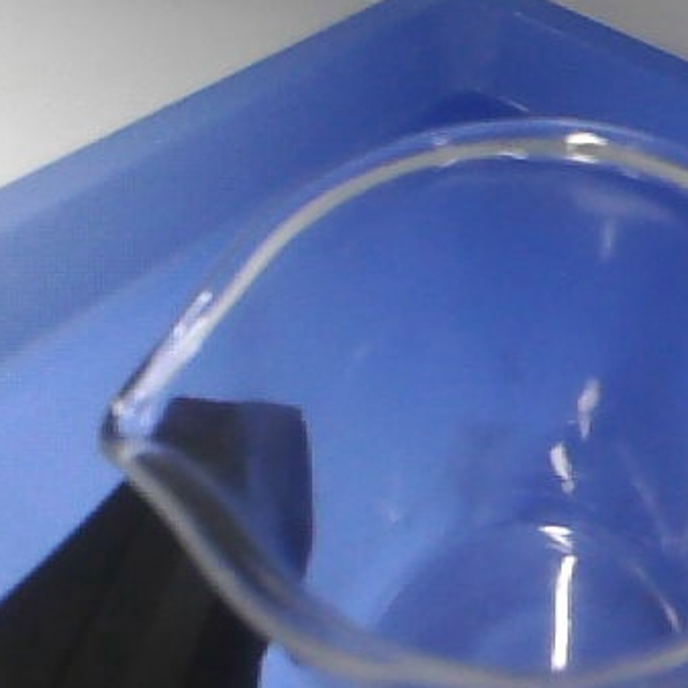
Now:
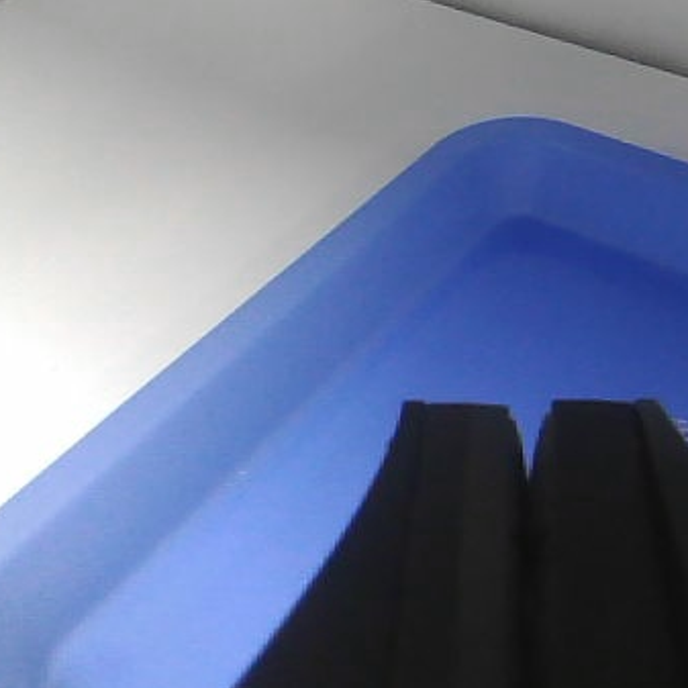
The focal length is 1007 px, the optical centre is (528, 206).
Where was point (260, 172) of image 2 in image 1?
[201, 15]
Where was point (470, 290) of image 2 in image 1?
hidden
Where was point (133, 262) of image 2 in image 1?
[42, 84]
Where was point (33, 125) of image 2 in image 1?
out of view
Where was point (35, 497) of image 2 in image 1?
out of view
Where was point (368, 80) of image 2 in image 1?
out of view
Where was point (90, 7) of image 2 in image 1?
out of view
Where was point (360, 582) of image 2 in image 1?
on the gripper
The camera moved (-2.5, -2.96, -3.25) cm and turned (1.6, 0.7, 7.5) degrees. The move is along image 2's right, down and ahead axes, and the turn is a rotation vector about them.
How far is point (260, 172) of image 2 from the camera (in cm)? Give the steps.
Same point in image 1: (201, 15)
Lens distortion: small
With the camera's turn undone = (201, 15) rotated by (-1.6, -0.7, -7.5) degrees = (168, 88)
Shift in x = 168 - 260 = -92 px
Pixels from centre = 168 - 528 = -360 px
Depth = (focal length × move right - pixels from centre × move ahead) / shift = (1007 × (-2.5) - (-360) × (-3.25)) / (-92) = (-2517.5 - 1170) / (-92) = -3687.5 / (-92) = 40.1 cm
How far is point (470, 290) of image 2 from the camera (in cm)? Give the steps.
Same point in image 1: hidden, so can't triangulate
Estimated depth ≈ 34.7 cm
